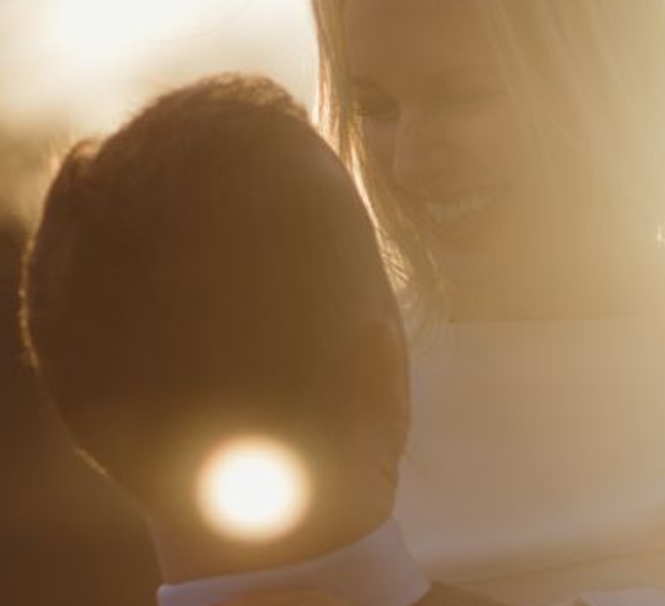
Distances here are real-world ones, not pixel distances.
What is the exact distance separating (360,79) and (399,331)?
100 cm

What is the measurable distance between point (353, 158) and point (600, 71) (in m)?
0.47

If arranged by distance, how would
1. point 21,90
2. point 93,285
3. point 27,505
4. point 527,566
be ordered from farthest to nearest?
point 21,90 > point 27,505 > point 527,566 > point 93,285

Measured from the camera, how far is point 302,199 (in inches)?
77.2

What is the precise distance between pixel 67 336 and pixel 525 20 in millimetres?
1256

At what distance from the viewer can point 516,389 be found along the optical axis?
299cm

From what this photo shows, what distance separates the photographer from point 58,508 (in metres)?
16.2

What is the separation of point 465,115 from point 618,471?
569 mm

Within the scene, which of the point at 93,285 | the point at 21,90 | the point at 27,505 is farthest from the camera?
the point at 21,90

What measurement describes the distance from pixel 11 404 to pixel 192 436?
16.2 meters

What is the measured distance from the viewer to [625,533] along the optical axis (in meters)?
2.65

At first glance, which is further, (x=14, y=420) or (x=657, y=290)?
(x=14, y=420)

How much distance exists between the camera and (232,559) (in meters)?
1.98

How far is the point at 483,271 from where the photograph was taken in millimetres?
3100

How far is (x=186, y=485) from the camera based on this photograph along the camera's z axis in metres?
1.93

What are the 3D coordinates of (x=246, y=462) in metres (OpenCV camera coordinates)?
(-0.08, 0.15, 1.92)

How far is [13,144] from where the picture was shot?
21.8 metres

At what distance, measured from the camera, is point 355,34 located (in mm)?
2920

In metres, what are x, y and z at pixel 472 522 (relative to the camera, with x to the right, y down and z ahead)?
(0.20, 0.31, 2.83)

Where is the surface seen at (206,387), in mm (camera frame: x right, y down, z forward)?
(-121, 81, 1902)

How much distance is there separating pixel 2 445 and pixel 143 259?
1598cm

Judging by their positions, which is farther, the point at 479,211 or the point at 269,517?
the point at 479,211

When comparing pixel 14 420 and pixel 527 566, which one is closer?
pixel 527 566
